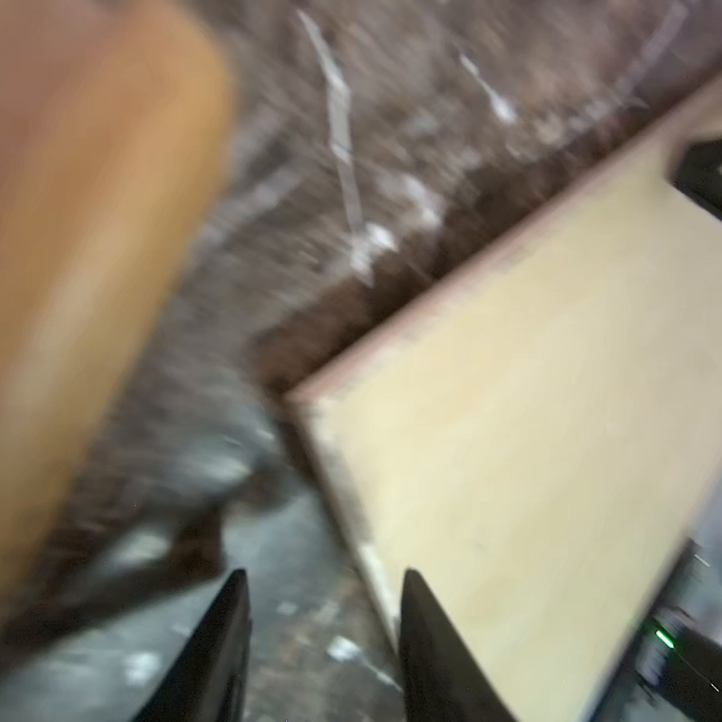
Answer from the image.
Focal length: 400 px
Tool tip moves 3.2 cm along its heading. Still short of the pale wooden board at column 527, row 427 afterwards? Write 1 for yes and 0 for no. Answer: 1
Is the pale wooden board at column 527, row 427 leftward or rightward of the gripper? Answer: right
